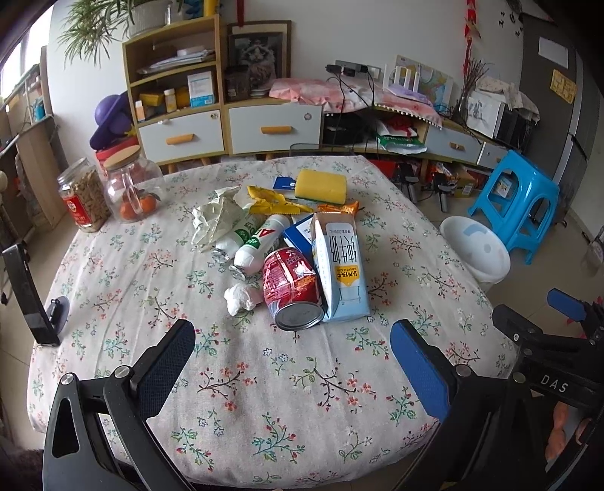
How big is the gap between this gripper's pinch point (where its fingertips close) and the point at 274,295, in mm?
106

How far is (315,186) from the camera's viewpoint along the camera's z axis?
393 millimetres

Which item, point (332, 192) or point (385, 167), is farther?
point (385, 167)

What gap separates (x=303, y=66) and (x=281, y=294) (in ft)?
3.927

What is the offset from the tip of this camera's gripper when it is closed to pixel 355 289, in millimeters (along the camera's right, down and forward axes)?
(60, 0, 93)

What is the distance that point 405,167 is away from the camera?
106.5cm

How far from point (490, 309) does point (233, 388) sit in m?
0.378

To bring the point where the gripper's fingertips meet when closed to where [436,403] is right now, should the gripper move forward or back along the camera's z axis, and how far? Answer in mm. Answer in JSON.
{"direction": "back", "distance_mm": 73}

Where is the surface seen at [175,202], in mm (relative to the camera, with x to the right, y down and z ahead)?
(-249, -109, 428)

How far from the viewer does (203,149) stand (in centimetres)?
87.9

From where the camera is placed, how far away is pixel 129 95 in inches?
23.64

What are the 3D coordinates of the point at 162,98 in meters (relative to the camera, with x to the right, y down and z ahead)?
(-0.579, -0.680, 0.718)

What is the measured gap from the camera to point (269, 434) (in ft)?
0.564

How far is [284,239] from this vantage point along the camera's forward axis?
1.130ft

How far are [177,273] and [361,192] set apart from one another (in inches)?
15.14

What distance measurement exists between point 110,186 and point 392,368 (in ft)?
1.799

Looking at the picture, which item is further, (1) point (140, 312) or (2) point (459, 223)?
(2) point (459, 223)

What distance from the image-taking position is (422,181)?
1.134m

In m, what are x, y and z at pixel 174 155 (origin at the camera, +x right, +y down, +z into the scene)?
(-0.538, -0.440, 0.866)

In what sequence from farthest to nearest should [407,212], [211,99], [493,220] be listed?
[493,220], [211,99], [407,212]

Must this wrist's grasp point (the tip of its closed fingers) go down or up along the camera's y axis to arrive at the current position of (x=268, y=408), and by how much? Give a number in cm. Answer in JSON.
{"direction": "down", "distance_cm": 11.8}

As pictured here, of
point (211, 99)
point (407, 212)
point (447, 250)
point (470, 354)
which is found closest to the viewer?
point (470, 354)

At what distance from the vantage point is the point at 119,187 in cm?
33.1

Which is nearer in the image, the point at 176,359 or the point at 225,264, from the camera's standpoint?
the point at 176,359

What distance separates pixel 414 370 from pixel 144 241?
42.1 centimetres

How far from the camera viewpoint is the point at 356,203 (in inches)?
15.23

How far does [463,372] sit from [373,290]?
24.2 cm
